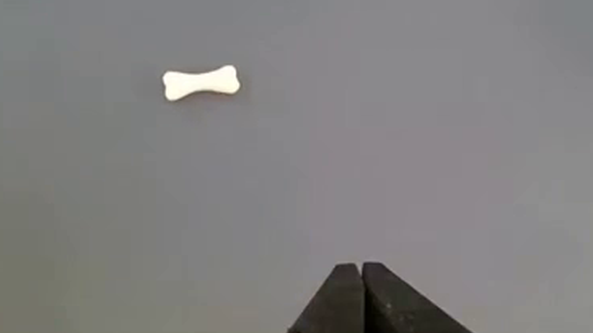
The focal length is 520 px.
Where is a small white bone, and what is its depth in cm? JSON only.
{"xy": [219, 82], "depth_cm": 17.9}
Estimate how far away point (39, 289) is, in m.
0.176
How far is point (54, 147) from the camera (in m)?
0.172
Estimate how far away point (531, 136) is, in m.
0.211
